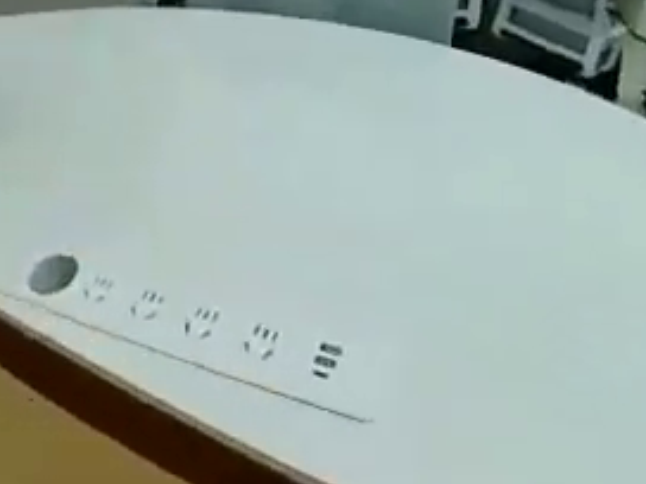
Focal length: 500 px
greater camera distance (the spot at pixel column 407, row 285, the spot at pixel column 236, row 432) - the spot at pixel column 407, row 285
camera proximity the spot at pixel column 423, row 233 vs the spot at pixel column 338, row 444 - the spot at pixel column 338, row 444
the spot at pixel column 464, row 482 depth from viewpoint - 10.0 inches
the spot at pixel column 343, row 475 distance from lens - 10.0 inches
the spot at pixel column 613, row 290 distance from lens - 14.9 inches
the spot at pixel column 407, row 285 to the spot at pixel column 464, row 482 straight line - 5.8 inches
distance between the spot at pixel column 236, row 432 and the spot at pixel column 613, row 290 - 12.9 inches
